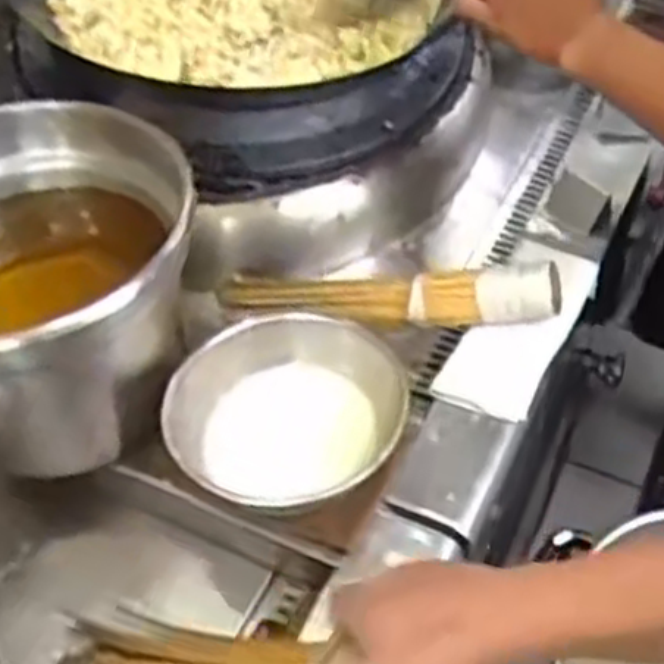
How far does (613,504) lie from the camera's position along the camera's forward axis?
1.61m

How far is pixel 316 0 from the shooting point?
3.433ft

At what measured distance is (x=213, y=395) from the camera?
30.99 inches

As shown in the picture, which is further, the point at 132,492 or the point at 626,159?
the point at 626,159

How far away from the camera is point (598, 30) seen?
77.5 centimetres

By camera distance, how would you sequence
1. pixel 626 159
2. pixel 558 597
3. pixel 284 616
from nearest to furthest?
1. pixel 558 597
2. pixel 284 616
3. pixel 626 159

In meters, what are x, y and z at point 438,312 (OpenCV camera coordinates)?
(0.089, -0.017, 0.857)

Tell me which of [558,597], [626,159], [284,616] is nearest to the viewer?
[558,597]

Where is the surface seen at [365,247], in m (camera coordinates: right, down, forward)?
(0.033, -0.082, 1.001)

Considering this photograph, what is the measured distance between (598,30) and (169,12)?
0.46 metres

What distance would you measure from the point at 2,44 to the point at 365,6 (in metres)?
0.35

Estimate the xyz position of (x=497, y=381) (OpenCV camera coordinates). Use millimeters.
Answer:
(135, 39, 848)

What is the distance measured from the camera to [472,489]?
31.28 inches

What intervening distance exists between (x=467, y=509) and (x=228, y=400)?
19.4 cm

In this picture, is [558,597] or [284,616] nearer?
[558,597]

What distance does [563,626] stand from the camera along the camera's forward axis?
50.1 centimetres

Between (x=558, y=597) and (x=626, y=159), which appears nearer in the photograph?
(x=558, y=597)

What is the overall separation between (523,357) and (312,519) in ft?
0.71

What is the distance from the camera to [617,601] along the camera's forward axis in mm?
492

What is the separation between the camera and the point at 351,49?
37.86 inches

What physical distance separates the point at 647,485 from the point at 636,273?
0.33 m

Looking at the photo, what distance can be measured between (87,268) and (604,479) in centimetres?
100.1

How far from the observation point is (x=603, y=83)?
77.1cm
